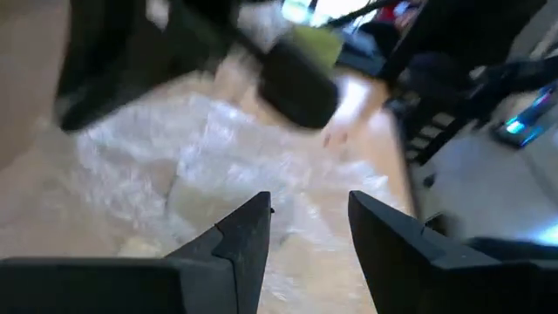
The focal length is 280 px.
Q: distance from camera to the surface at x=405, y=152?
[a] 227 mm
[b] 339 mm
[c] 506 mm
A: [c] 506 mm
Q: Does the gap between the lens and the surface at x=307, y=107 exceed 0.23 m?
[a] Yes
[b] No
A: [b] No
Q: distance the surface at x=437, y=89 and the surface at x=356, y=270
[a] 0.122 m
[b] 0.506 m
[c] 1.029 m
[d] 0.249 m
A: [b] 0.506 m
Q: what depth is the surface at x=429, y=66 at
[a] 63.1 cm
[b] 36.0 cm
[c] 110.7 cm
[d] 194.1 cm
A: [a] 63.1 cm
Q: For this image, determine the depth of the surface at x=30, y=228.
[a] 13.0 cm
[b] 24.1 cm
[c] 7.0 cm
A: [b] 24.1 cm
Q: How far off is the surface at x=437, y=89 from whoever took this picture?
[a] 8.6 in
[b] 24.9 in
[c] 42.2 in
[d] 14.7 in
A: [b] 24.9 in
